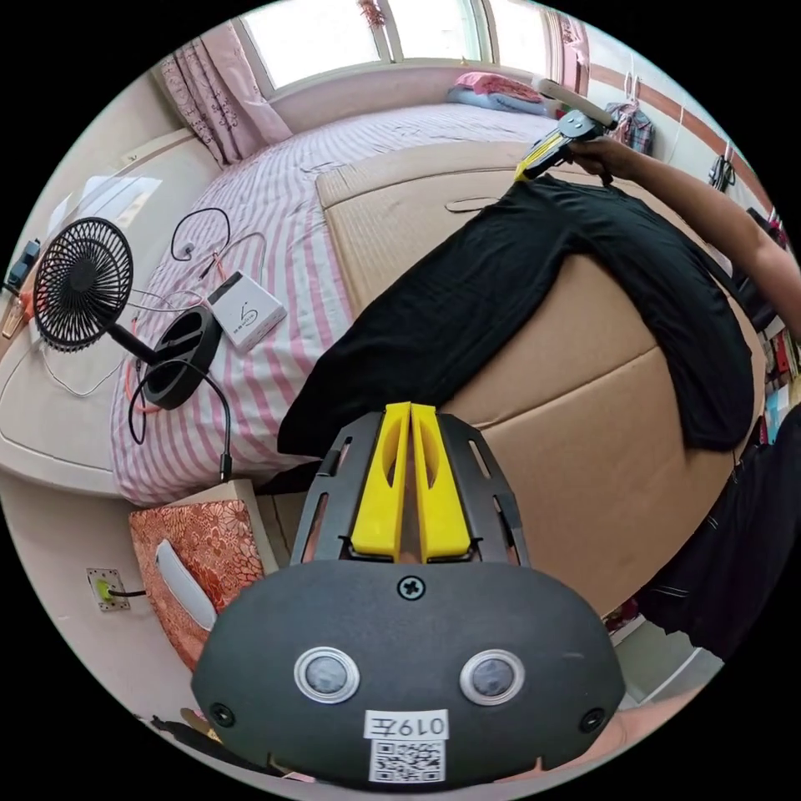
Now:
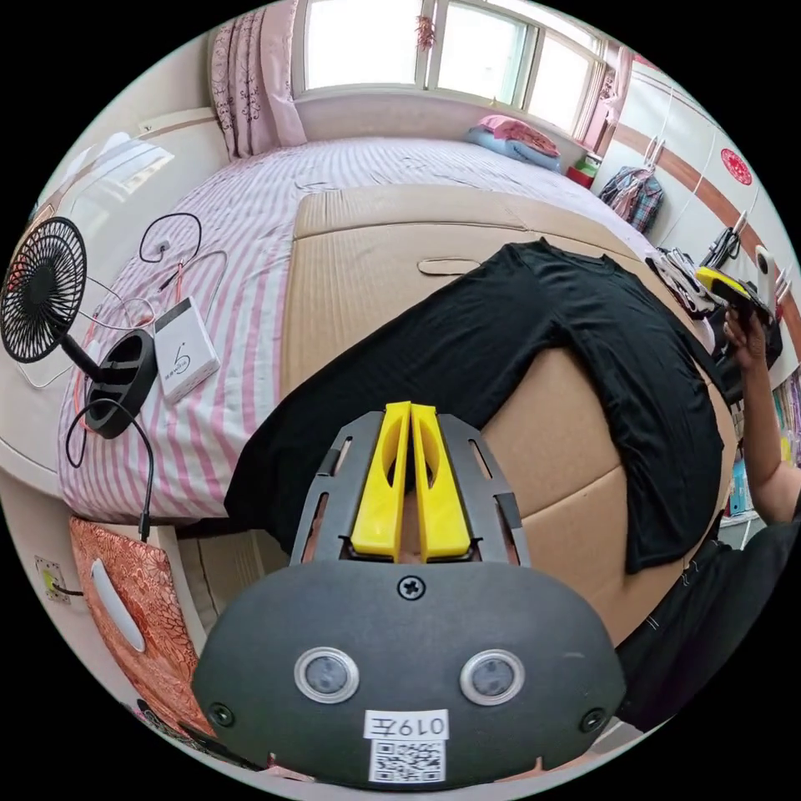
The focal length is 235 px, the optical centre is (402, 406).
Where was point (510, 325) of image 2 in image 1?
[536, 239]
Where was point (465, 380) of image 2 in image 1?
[511, 279]
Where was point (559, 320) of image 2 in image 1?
[578, 233]
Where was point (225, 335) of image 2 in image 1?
[285, 289]
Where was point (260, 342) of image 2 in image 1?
[323, 285]
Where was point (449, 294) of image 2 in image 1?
[480, 221]
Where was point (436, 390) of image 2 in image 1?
[490, 288]
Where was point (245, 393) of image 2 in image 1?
[320, 324]
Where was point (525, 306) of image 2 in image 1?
[545, 225]
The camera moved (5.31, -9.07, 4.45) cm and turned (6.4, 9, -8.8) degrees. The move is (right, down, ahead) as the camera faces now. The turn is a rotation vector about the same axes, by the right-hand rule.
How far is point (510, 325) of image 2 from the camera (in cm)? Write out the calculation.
Same point in image 1: (536, 239)
Lens distortion: too large to triangulate
Depth by eye ≈ 31.8 cm
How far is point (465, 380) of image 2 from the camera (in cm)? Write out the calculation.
Same point in image 1: (511, 279)
Lens distortion: too large to triangulate
Depth by eye ≈ 27.8 cm
